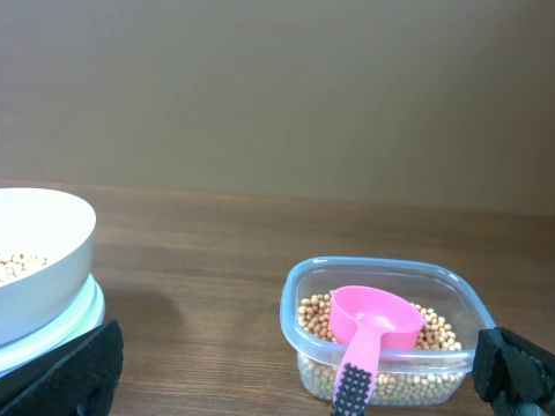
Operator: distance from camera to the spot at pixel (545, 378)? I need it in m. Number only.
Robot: 0.068
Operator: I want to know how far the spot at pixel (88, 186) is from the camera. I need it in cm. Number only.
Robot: 63.7
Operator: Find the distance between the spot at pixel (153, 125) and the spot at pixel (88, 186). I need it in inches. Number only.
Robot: 6.0
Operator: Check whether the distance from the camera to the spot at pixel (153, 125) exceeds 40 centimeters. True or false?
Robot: True.
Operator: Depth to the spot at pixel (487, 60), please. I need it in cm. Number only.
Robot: 53.0
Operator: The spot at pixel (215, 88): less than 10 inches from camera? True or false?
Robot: False.
